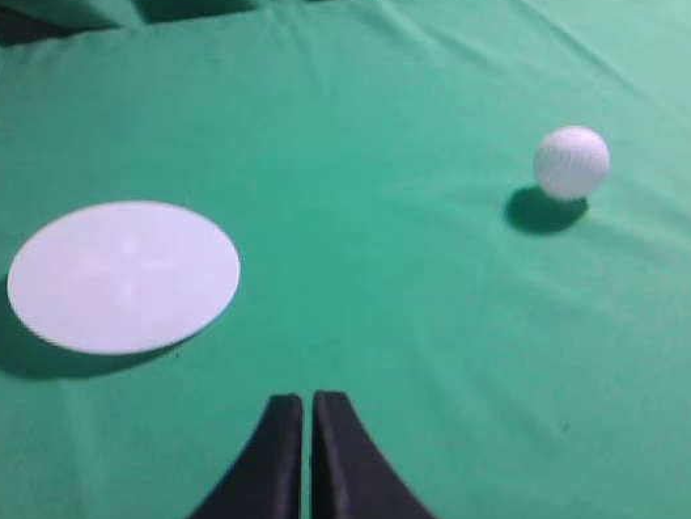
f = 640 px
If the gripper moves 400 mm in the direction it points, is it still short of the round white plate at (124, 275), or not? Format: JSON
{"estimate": false}
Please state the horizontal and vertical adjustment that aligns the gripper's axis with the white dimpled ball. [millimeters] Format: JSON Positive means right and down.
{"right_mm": 145, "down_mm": -6}
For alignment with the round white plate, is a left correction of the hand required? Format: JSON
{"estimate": true}
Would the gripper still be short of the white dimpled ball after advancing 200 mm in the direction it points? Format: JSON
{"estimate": true}
